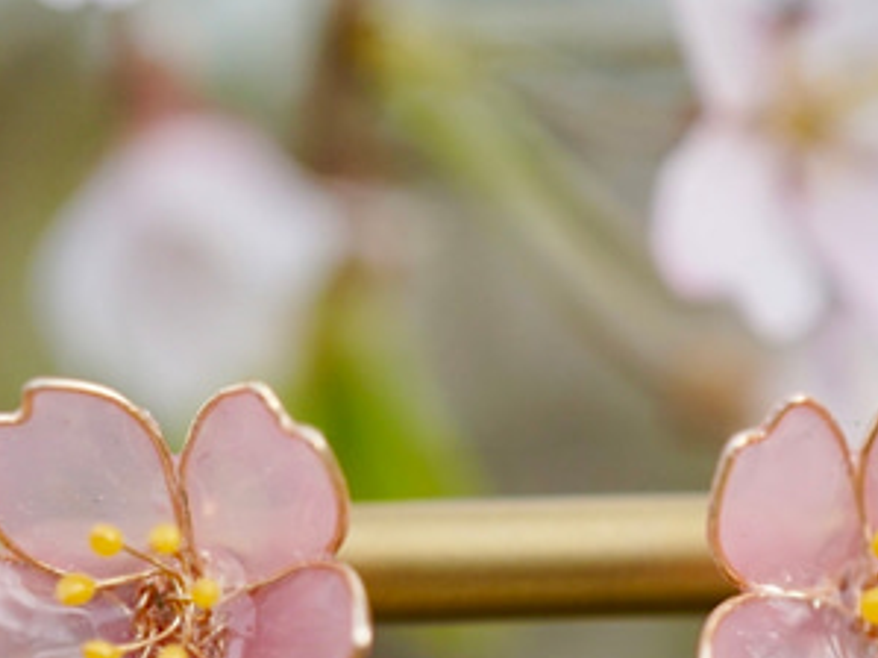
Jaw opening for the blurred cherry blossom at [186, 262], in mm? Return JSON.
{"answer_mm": 21}
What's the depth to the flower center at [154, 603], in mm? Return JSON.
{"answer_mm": 98}
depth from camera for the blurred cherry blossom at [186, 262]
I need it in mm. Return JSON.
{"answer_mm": 163}
